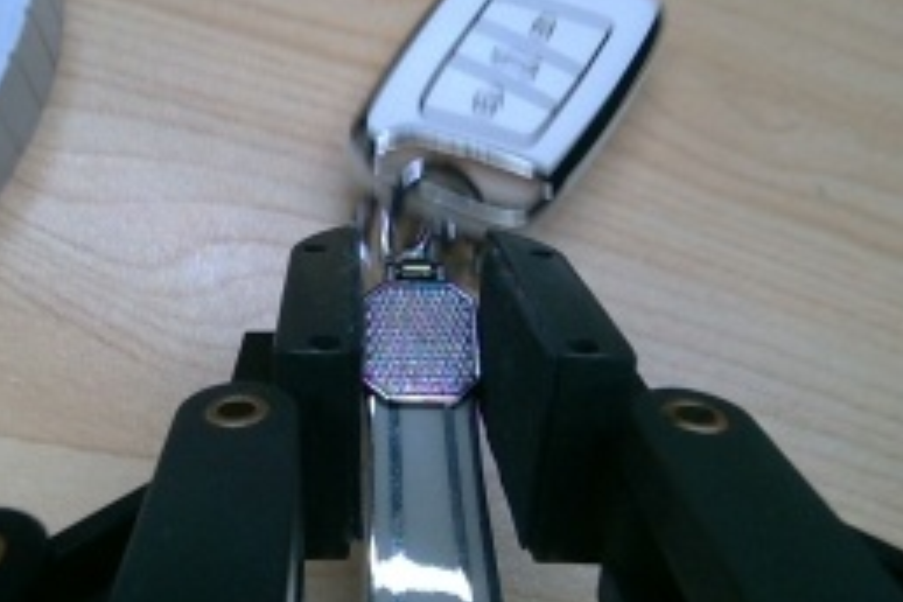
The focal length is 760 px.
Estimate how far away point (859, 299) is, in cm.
14.2
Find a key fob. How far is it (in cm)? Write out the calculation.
Pixel: (502, 96)
Opposite edges: (414, 33), (600, 144)
Apparent span = √((600 - 414)² + (144 - 33)²) = 217 px
Actual span ≈ 3.7 cm
Distance = focal length · actual span / apparent span = 760 · 3.7 / 217 = 13.0 cm
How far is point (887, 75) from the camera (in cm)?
16.6
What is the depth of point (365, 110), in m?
0.118
